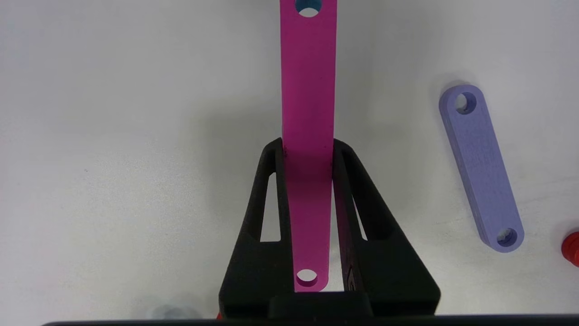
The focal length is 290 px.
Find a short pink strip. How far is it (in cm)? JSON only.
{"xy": [307, 135], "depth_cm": 11.5}
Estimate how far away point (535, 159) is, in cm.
14.6
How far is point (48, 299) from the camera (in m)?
0.160
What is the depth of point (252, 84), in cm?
14.2
